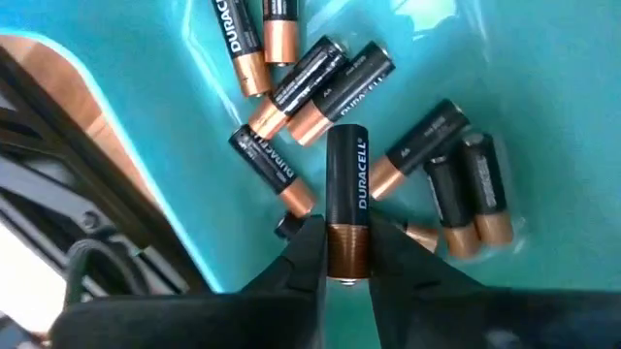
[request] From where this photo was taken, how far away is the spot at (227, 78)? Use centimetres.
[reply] 14 centimetres or so.
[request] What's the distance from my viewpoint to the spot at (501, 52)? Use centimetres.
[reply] The spot at (501, 52) sits about 12 centimetres away.
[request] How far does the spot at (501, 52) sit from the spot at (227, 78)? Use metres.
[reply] They're about 0.11 metres apart.
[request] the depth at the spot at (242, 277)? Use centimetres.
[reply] It's 13 centimetres away.
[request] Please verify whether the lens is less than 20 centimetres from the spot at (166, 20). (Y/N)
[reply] Y.
